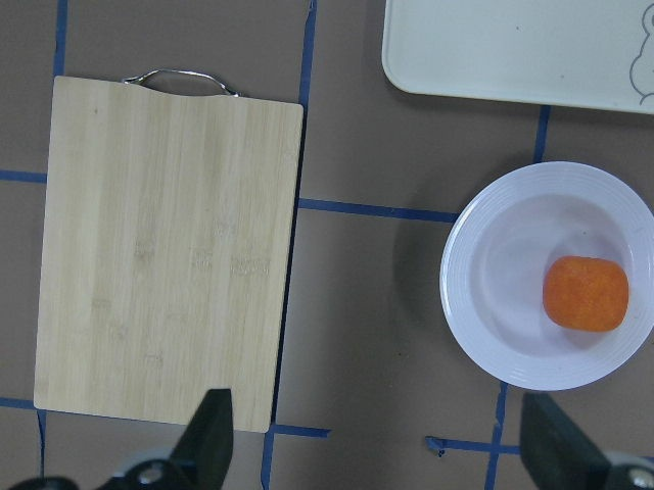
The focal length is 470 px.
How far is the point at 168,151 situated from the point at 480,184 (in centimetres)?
31.2

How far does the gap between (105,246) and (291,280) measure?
18.6cm

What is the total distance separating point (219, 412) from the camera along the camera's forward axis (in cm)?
13.4

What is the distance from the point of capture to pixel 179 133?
18.09 inches

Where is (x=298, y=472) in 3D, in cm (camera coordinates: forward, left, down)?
(50.5, 3.3, 24.0)

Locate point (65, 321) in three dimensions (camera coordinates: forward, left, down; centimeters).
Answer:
(47.4, 26.4, 7.4)

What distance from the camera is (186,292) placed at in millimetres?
472

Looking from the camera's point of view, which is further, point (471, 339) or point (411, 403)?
point (411, 403)

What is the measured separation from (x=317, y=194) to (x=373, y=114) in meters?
0.097

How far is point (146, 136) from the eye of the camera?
459mm

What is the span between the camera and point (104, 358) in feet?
1.566

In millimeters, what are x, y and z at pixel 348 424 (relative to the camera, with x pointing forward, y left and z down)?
(500, -20, 187)

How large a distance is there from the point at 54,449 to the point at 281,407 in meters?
0.245

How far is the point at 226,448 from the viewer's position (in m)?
0.142

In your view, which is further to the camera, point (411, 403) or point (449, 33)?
point (411, 403)

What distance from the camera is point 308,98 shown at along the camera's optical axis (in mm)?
469

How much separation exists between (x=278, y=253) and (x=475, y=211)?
19.5 cm

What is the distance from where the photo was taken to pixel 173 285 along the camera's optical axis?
1.546ft

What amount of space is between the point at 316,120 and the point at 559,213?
0.258 metres

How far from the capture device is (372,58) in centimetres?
46.6

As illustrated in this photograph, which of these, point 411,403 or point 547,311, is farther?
point 411,403
